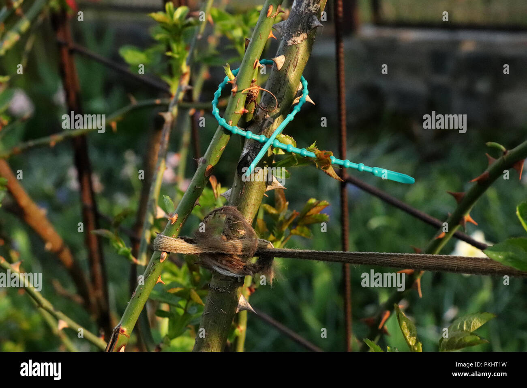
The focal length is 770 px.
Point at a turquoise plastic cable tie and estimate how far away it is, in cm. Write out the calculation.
Location: (288, 146)
Opposite edges: (212, 102), (413, 182)
Size in the image = sqrt((413 - 212)**2 + (182 - 102)**2) = 216 px
Actual size ~ 8.6 cm
Depth = focal length * actual size / size in the image = 770 * 8.6 / 216 = 30.7 cm
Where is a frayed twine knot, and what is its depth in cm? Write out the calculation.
Location: (224, 245)
Opposite edges: (157, 235), (272, 256)
Size in the image = sqrt((272 - 157)**2 + (256 - 235)**2) = 117 px
Actual size ~ 4.7 cm
Depth = focal length * actual size / size in the image = 770 * 4.7 / 117 = 30.9 cm
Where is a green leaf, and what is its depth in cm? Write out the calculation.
Location: (470, 322)
Opposite edges: (448, 328), (495, 314)
Size in the image = sqrt((495 - 448)**2 + (328 - 314)**2) = 49 px
Actual size ~ 2.0 cm
Depth = focal length * actual size / size in the image = 770 * 2.0 / 49 = 31.4 cm
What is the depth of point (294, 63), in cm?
31.3
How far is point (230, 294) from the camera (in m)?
0.320
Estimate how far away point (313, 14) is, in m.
0.309
